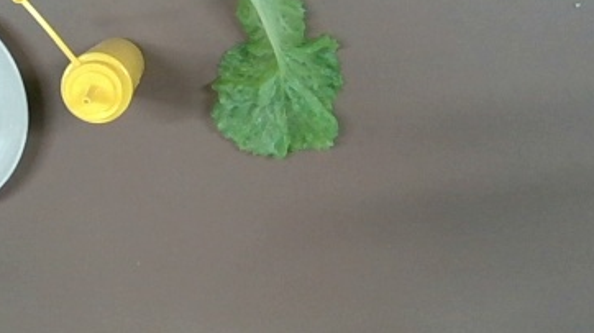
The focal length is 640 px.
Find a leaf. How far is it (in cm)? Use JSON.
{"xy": [278, 84], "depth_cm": 54.0}
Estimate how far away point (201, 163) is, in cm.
58.1
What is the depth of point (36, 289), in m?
0.612
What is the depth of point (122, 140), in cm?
57.6
